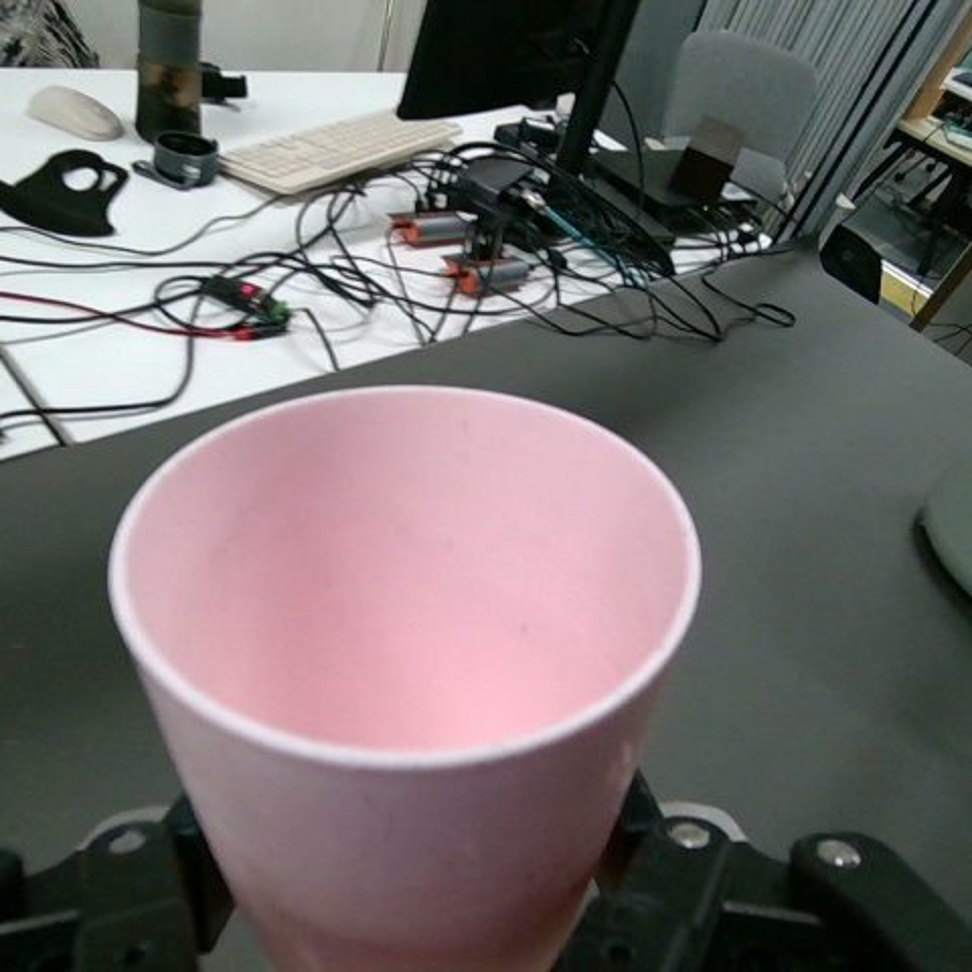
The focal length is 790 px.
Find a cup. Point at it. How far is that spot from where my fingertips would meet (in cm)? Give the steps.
Where the fingertips would meet: at (426, 791), depth ≈ 16.4 cm
Cup: at (410, 671), depth ≈ 14.8 cm
Ahead = object depth − fingertip depth = 14.8 − 16.4 = -1.6 cm
Right of the fingertips ≈ -0.2 cm
Down from the fingertips ≈ -2.9 cm
Total distance = √(ahead² + right² + down²) = √((-1.6)² + (-0.2)² + (-2.9)²) = 3.3 cm
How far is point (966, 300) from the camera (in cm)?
258.1
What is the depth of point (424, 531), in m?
0.135
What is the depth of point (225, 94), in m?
1.096
